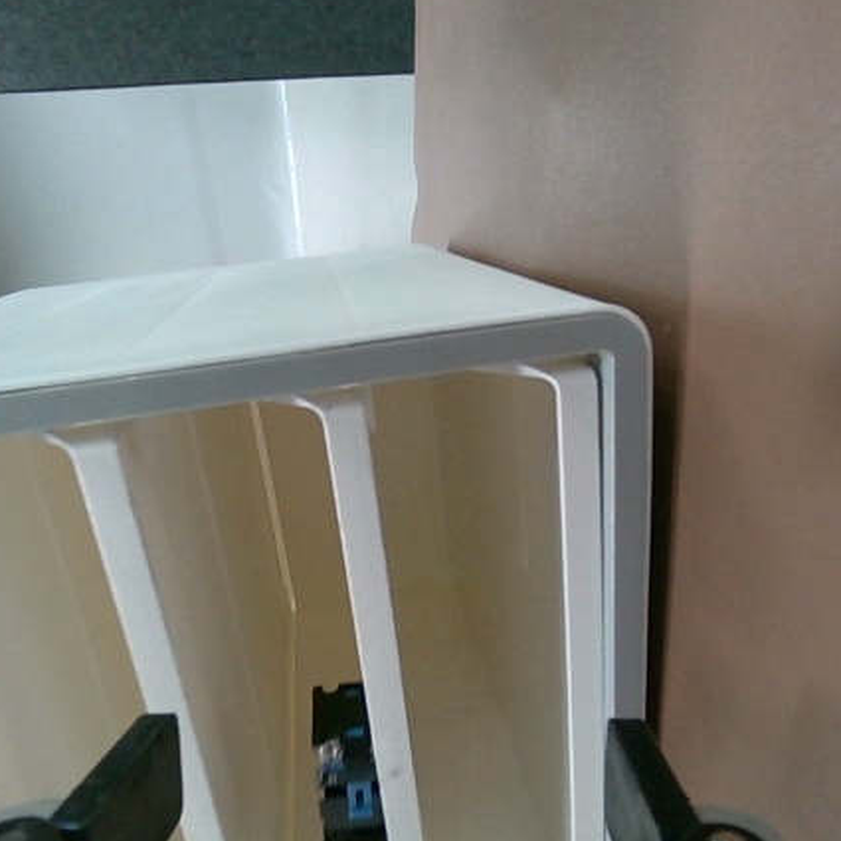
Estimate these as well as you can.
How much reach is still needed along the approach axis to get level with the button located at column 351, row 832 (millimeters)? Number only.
104

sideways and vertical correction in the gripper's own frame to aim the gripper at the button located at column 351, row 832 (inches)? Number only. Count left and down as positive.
(0.9, 3.0)

